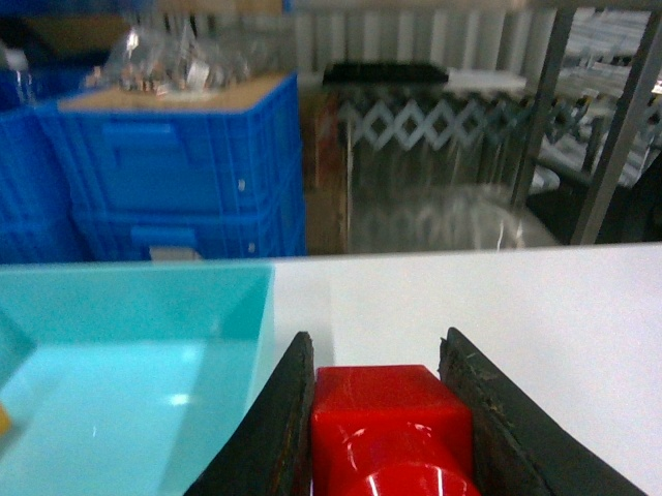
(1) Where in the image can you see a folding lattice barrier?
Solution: x=434, y=135
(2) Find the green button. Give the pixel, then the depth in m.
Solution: no green button in view
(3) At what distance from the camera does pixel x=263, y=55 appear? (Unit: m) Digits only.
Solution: 0.85
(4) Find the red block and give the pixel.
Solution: x=388, y=428
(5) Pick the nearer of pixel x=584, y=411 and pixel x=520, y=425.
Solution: pixel x=520, y=425
